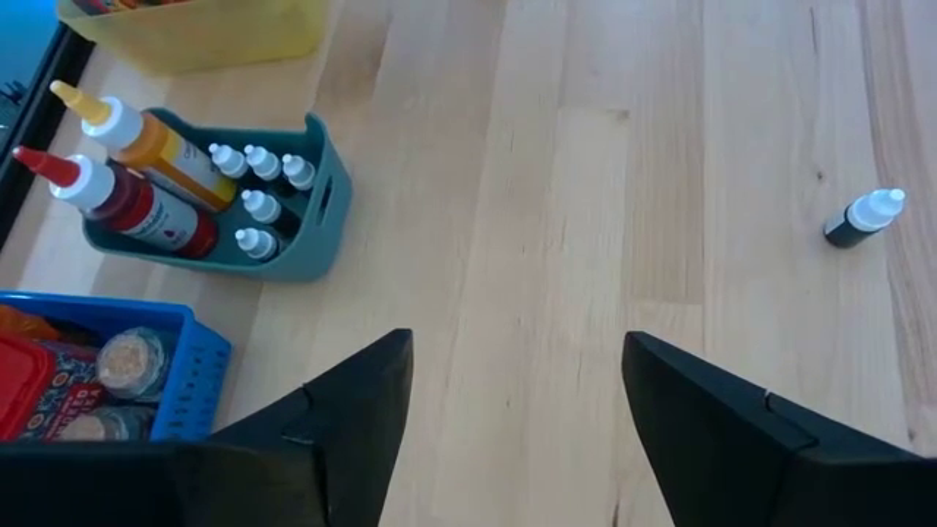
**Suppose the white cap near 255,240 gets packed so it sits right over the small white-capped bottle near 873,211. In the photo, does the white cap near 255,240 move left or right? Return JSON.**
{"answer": "right"}

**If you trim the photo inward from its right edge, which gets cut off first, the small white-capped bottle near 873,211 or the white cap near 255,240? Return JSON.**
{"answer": "the small white-capped bottle"}

